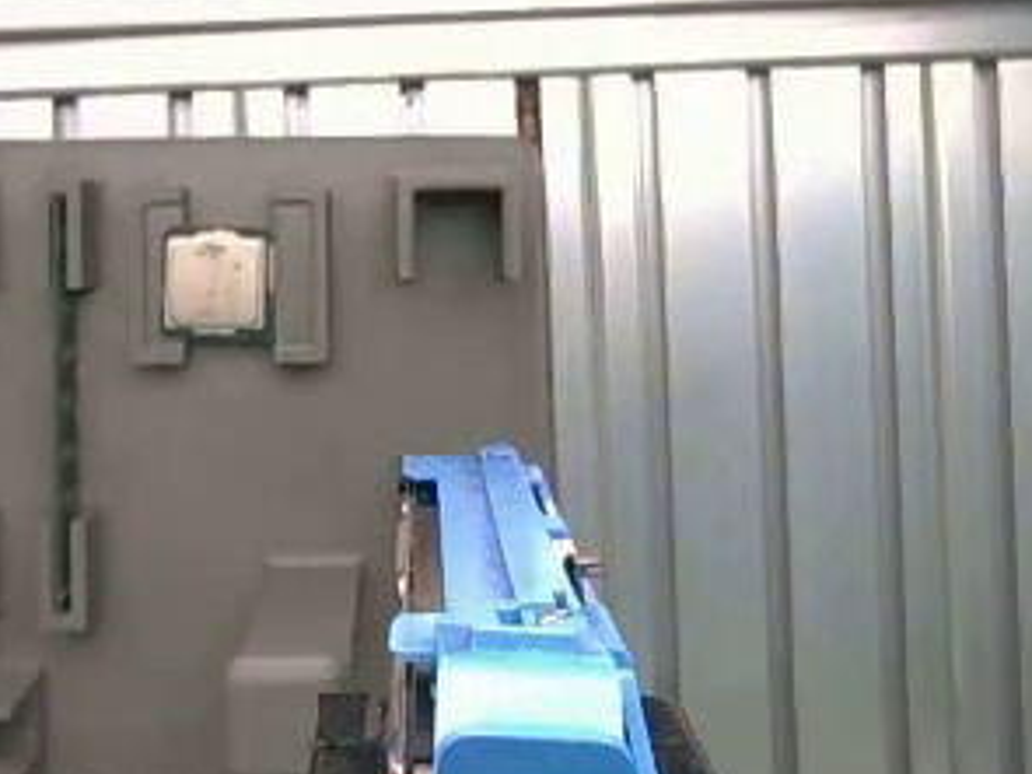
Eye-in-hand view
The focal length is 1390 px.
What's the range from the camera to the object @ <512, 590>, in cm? 15.5 cm
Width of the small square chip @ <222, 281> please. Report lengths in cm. 3.5 cm
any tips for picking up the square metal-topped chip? Grip it gently by its edges and avoid touching the contacts underneath.
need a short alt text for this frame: Blue gripper over grey parts holder
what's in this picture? A blue gripper reaches over a grey holder carrying a square metal-topped chip and a thin upright board, with a ribbed silver metal surface alongside.
